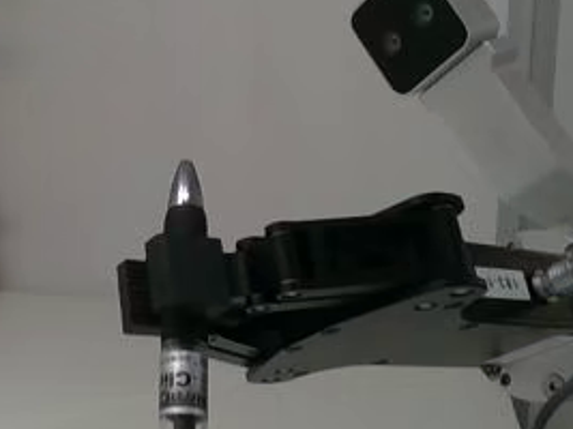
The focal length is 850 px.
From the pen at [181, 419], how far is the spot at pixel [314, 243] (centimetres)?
5.5 cm
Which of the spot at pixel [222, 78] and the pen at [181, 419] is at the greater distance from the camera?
the spot at pixel [222, 78]
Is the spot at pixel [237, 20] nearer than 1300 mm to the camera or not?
yep
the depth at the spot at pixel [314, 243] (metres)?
0.217 m
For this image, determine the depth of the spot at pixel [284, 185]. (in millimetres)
821 mm
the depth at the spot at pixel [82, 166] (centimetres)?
83.7 cm
